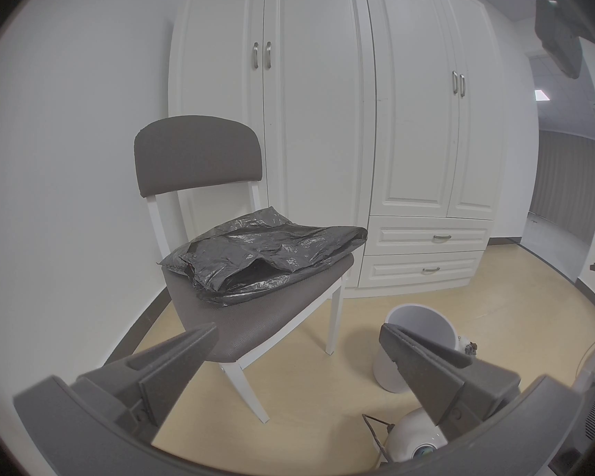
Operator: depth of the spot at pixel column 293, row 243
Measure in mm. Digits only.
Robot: 352
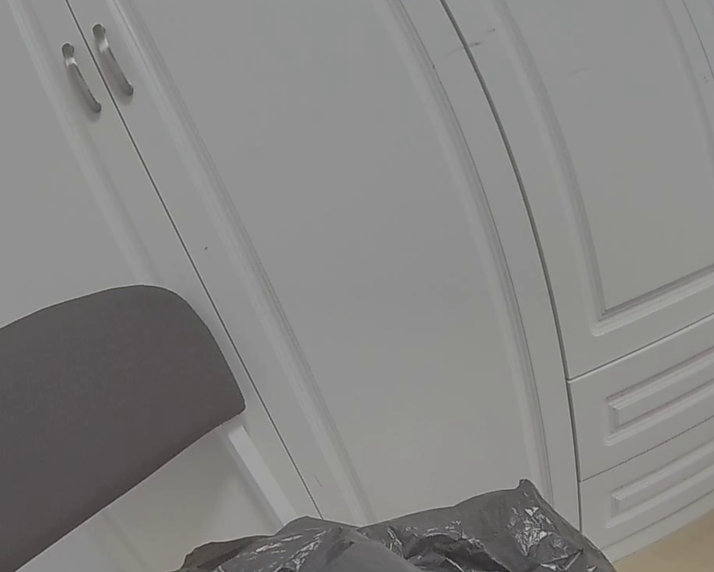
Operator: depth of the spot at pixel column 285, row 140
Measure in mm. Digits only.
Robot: 462
